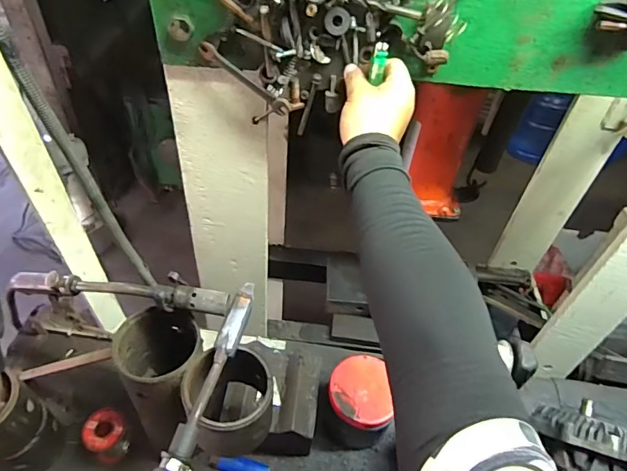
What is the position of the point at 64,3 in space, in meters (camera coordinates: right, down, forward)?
(-0.893, -0.827, 1.592)

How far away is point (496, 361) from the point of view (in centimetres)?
30.9

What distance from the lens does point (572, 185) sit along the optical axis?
981mm

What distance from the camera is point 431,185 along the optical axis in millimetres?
759

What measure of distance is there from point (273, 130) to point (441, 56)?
49.2 cm

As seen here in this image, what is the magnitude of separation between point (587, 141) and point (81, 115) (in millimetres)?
1804

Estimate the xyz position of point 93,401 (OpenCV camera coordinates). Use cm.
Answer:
(-33.0, 24.9, 65.1)

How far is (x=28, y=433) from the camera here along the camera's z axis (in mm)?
501

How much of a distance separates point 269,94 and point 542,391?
58.9cm

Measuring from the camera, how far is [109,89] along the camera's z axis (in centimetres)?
197.3

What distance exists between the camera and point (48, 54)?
161.2 centimetres

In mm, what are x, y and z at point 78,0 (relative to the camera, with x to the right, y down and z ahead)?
(-881, -878, 1669)

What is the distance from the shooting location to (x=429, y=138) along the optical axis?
71.3 cm

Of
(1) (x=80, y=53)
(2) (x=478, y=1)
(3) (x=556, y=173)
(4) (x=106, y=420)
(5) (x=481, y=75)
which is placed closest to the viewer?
(2) (x=478, y=1)

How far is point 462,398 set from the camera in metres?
0.282

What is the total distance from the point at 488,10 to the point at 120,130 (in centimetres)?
193.5

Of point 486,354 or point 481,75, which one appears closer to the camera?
point 486,354

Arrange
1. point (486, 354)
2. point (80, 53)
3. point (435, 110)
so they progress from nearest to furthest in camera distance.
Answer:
point (486, 354), point (435, 110), point (80, 53)

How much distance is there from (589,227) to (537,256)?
73.3cm

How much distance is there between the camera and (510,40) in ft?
1.606

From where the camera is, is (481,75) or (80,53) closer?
(481,75)

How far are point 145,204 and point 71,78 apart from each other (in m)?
0.731

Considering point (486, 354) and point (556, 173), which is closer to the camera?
point (486, 354)
